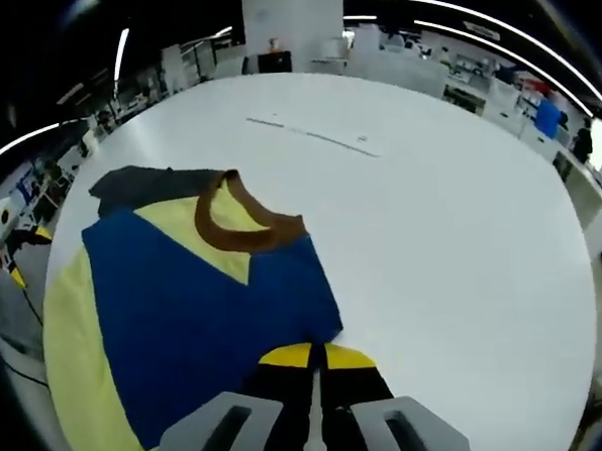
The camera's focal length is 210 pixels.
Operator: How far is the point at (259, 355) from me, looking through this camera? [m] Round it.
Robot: 0.11 m
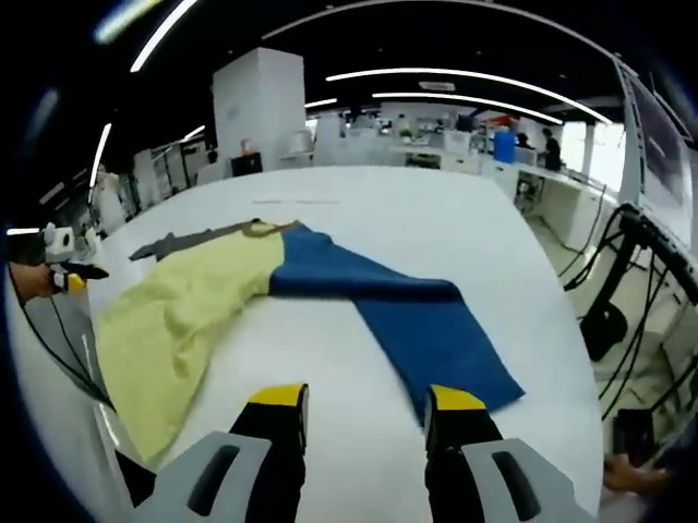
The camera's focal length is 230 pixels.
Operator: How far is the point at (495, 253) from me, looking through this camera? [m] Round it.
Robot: 0.31 m
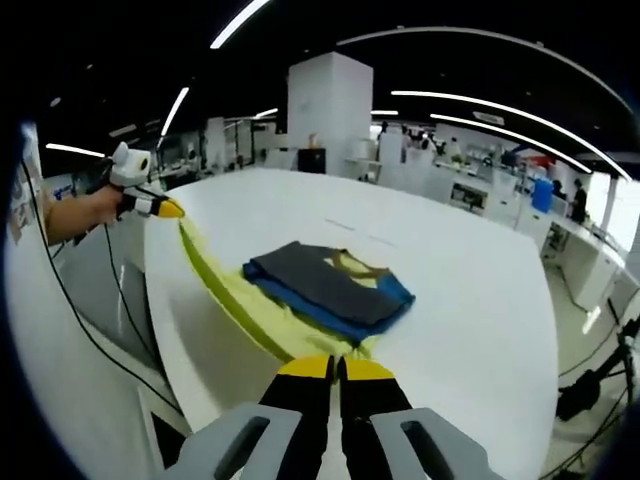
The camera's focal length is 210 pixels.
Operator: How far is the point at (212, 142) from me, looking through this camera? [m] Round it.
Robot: 4.41 m
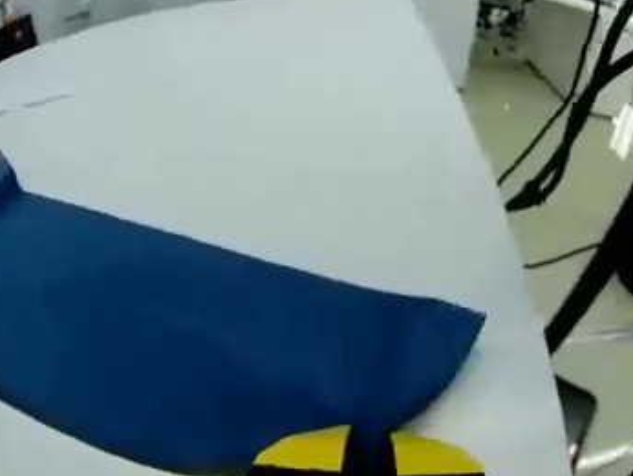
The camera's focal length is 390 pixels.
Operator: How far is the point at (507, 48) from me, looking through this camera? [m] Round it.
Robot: 2.83 m
